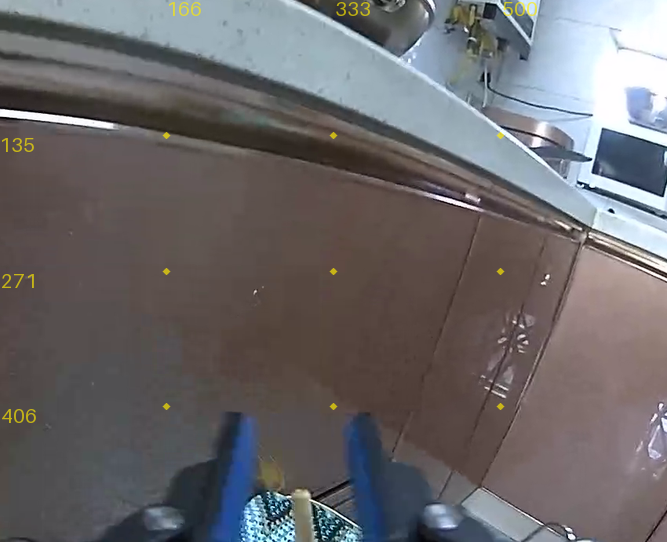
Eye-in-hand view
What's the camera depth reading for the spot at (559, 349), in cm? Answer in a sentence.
The spot at (559, 349) appears at a camera distance of 96.8cm.

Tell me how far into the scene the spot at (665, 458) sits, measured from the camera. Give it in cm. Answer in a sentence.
The camera sees the spot at (665, 458) at a depth of 79.2cm.

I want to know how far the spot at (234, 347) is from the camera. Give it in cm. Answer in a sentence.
The spot at (234, 347) sits 28.0cm from the camera.

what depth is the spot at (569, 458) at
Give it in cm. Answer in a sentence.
In this image, the depth of the spot at (569, 458) is roughly 93.9cm.

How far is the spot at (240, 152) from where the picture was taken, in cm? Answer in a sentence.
Along the camera's viewing axis, the spot at (240, 152) is 23.4cm out.

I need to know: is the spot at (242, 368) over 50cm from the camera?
no

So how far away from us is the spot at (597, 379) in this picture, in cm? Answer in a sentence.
The spot at (597, 379) lies at roughly 90.9cm from the camera.

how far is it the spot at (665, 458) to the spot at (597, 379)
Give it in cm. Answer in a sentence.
distance from the spot at (665, 458) to the spot at (597, 379) is roughly 24.4cm

